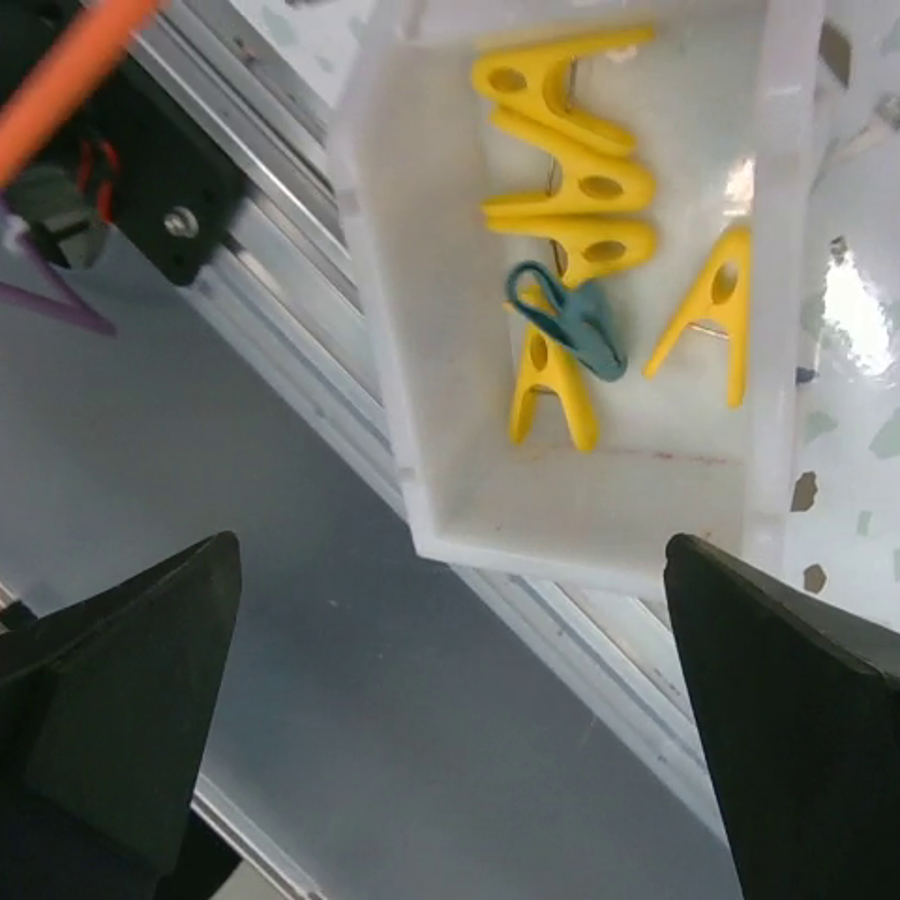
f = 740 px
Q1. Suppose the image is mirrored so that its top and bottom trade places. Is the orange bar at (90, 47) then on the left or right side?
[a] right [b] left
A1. b

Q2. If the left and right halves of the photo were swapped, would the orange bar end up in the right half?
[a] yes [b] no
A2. a

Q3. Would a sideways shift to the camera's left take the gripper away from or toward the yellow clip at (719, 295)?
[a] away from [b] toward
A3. a

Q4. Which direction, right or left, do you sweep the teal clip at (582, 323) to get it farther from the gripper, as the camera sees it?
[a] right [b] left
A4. a

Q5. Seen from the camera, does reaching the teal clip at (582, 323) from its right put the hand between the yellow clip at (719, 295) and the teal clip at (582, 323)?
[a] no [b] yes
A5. b

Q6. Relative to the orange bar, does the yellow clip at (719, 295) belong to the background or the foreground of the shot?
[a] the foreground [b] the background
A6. b

